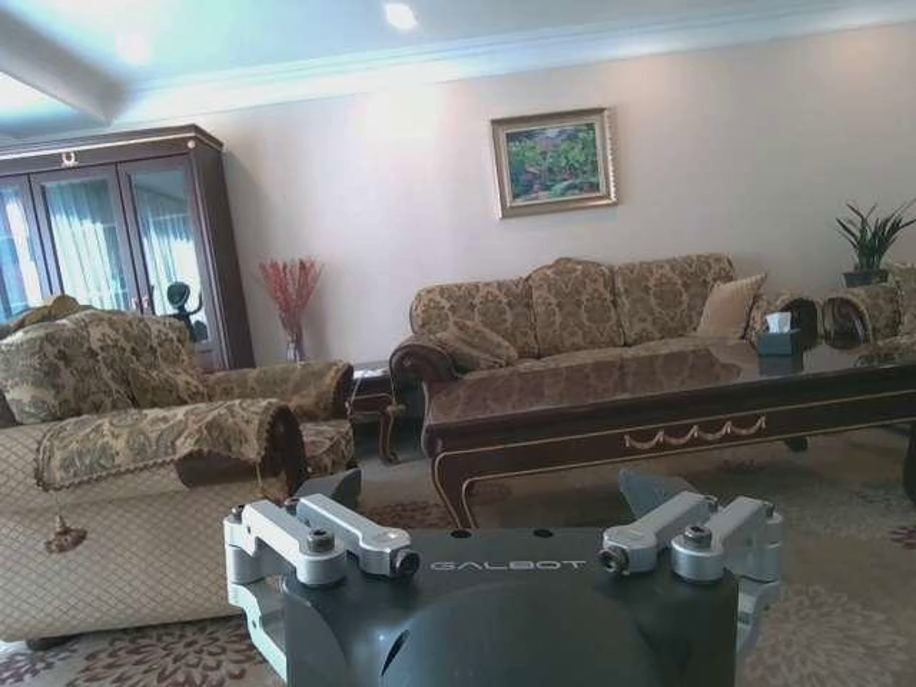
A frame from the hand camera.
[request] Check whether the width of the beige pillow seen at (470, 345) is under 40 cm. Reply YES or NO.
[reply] YES
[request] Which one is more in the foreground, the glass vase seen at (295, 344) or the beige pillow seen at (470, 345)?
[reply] beige pillow
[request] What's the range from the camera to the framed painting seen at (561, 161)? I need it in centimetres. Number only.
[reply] 374.8
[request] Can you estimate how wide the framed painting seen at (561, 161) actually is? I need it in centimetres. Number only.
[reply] 78.1
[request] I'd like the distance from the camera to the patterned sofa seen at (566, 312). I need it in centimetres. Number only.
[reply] 353.3
